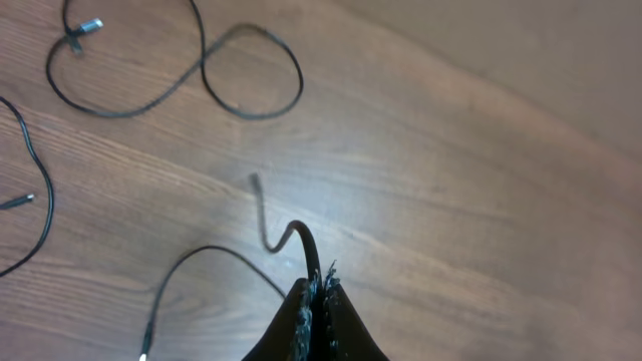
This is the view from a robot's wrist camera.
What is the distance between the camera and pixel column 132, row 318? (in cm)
About 41.3 cm.
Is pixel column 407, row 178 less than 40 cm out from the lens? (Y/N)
N.
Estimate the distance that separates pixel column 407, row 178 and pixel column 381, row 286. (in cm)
About 18.2 cm.
